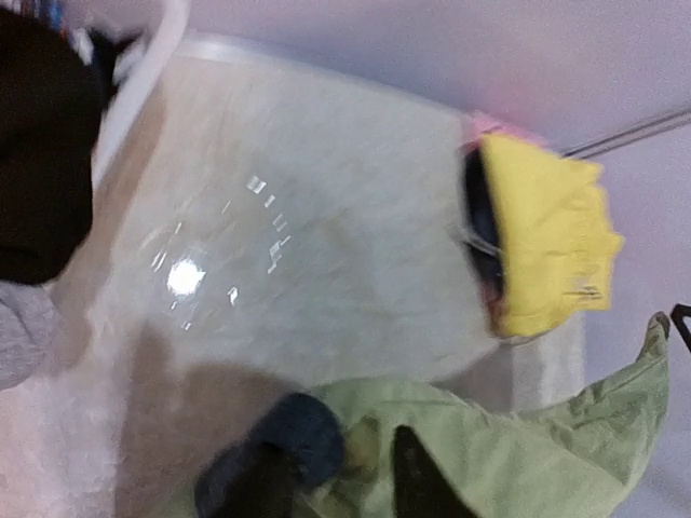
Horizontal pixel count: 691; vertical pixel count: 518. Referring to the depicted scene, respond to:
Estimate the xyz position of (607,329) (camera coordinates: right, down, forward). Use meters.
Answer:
(0.555, 0.160, 0.624)

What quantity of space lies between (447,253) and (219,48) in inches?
15.42

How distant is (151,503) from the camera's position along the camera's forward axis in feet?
0.885

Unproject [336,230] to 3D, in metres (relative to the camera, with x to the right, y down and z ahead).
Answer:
(-0.007, -0.026, 0.409)

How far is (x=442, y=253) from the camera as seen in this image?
0.475m

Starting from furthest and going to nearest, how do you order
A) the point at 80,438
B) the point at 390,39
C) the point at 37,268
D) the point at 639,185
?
the point at 639,185 > the point at 390,39 > the point at 80,438 > the point at 37,268

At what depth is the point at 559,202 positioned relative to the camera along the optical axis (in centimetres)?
47.0

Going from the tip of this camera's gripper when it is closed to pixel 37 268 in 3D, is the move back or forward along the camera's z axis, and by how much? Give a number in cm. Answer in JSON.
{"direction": "forward", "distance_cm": 5.2}

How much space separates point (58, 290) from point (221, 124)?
239 mm

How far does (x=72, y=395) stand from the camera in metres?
0.259

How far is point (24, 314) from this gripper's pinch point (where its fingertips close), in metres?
0.172

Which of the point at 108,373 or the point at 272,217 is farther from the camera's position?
the point at 272,217

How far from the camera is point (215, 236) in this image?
34.8 centimetres

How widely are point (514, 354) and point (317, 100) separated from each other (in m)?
0.466

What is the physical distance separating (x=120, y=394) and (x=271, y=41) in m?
0.422

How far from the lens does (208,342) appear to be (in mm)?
329

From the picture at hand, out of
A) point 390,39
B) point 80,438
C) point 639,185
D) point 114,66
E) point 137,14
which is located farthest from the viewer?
point 639,185

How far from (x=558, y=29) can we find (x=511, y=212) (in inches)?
10.00

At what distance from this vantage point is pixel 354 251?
0.415m

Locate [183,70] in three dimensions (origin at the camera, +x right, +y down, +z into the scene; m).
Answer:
(-0.180, -0.206, 0.353)

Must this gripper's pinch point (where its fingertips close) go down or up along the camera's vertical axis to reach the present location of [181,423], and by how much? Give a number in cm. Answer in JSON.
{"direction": "down", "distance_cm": 10.9}

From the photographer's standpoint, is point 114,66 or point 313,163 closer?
point 114,66

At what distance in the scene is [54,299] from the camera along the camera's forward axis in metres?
0.266

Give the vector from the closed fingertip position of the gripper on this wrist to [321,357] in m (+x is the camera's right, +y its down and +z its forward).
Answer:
(-0.023, 0.057, 0.285)

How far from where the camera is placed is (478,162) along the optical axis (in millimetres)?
494

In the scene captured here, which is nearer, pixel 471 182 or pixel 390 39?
pixel 390 39

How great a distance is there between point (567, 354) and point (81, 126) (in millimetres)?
766
